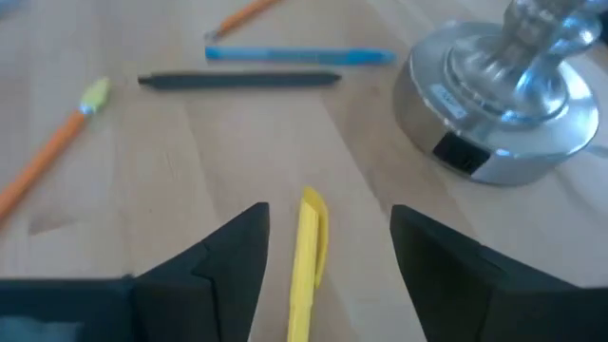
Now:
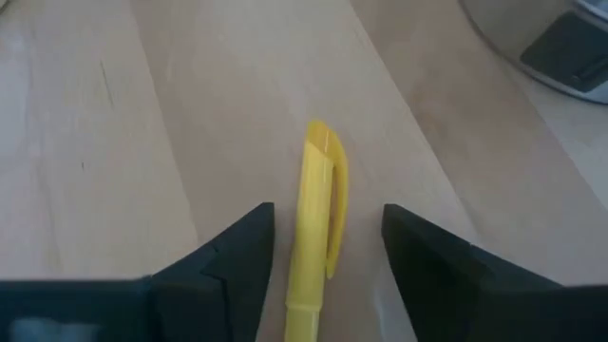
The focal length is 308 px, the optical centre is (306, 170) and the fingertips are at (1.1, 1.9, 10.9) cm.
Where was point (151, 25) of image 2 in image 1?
[200, 125]
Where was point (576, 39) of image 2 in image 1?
[456, 146]
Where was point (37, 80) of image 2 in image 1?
[123, 157]
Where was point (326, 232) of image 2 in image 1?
[315, 258]
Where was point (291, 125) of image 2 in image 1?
[291, 190]
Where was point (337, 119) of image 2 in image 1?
[321, 186]
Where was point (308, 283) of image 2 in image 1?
[303, 289]
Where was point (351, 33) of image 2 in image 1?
[330, 135]
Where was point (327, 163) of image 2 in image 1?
[315, 214]
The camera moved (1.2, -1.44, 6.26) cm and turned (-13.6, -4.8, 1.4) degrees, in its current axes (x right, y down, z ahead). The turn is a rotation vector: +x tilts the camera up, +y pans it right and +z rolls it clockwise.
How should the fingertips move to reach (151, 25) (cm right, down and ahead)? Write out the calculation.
Match in image 1: (200, 125)
Lens distortion: small
With the camera's turn undone = (200, 125) rotated by (13.6, 4.8, -1.4) degrees = (220, 51)
Shift in x = 220 - 151 = 69 px
Pixels from centre = 220 - 306 = -86 px
Depth = (focal length * move right - pixels from centre * move ahead) / shift = (308 * 1.2 - (-86) * 6.26) / 69 = (369.6 - (-538.36)) / 69 = 907.96 / 69 = 13.2 cm
Right of the camera = (x - centre x) * depth / focal length = (151 - 306) * 13.2 / 308 = -6.6 cm
Down from the camera = (y - centre y) * depth / focal length = (25 - 170) * 13.2 / 308 = -6.2 cm
From the fingertips = (right, down, depth) - fingertips = (-6.6, -6.2, 13.2) - (1.1, 1.9, 10.9) = (-7.7, -8.1, 2.3) cm
Is that point where the fingertips would close? no
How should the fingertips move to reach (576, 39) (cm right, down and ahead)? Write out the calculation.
Match in image 1: (456, 146)
Lens distortion: small
With the camera's turn undone = (456, 146) rotated by (13.6, 4.8, -1.4) degrees = (497, 62)
Shift in x = 497 - 576 = -79 px
Pixels from centre = 497 - 306 = 191 px
Depth = (focal length * move right - pixels from centre * move ahead) / shift = (308 * 1.2 - 191 * 6.26) / (-79) = (369.6 - 1195.66) / (-79) = -826.06 / (-79) = 10.5 cm
Right of the camera = (x - centre x) * depth / focal length = (576 - 306) * 10.5 / 308 = 9.2 cm
Down from the camera = (y - centre y) * depth / focal length = (39 - 170) * 10.5 / 308 = -4.5 cm
From the fingertips = (right, down, depth) - fingertips = (9.2, -4.5, 10.5) - (1.1, 1.9, 10.9) = (8.1, -6.4, -0.4) cm
Is that point where the fingertips would close? no
